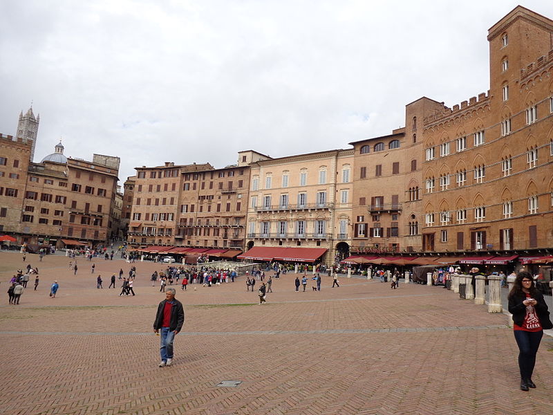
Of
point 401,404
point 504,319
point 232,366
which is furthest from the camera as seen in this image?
point 504,319

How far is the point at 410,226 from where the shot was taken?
161ft

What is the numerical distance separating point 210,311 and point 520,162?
1219 inches

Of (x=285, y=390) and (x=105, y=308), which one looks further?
(x=105, y=308)

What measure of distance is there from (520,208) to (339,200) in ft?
81.1

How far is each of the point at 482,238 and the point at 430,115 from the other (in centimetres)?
1680

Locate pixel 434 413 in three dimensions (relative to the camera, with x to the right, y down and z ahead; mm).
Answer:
(2122, 2772, 5531)

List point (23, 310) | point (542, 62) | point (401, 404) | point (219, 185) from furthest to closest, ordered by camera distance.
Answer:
point (219, 185), point (542, 62), point (23, 310), point (401, 404)

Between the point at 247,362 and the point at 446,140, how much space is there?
4344 centimetres

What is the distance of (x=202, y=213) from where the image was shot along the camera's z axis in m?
69.7

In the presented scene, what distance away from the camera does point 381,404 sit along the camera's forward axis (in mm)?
5934

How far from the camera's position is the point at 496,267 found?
1490 inches

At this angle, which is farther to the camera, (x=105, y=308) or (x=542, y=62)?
(x=542, y=62)

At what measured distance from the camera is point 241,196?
66.2 metres

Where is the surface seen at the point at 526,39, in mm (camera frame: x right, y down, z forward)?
(22890, -15355, 37719)

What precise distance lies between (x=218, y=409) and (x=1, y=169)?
74647mm

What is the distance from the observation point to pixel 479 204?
40594mm

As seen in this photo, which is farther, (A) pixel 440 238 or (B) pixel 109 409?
(A) pixel 440 238

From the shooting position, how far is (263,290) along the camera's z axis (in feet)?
69.7

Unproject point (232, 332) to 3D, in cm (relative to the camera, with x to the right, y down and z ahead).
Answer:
(-136, 388, 1280)

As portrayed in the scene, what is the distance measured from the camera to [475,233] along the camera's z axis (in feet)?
133

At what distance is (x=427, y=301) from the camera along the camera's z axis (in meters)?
19.0

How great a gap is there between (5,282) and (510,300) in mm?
38264
